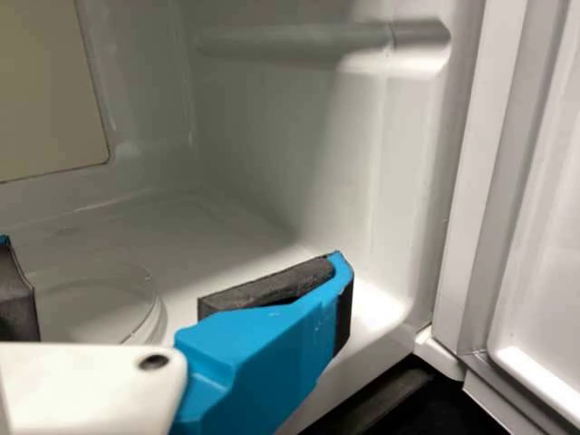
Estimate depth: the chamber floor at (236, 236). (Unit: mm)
The depth is 294 mm.

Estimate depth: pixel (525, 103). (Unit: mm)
The depth is 151 mm.

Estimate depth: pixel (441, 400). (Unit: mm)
The depth is 227 mm.

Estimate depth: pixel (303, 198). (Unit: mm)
The depth is 267 mm.

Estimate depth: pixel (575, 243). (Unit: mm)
The depth is 149 mm.

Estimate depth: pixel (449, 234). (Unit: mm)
The depth is 196 mm.

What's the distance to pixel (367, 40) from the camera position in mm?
Roughly 193 mm from the viewpoint.

